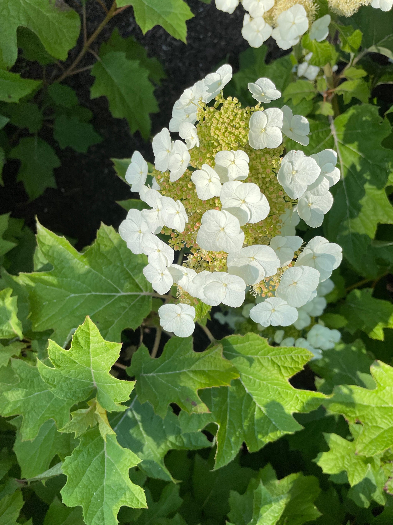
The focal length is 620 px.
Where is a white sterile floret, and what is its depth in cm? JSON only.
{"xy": [253, 263], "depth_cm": 40.6}
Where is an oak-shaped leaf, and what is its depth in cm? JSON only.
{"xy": [178, 375], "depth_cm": 48.6}
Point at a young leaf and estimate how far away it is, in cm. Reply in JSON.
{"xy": [88, 286], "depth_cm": 51.7}
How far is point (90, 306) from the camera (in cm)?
51.5
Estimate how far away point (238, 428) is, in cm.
49.8
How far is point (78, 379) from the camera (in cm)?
44.9
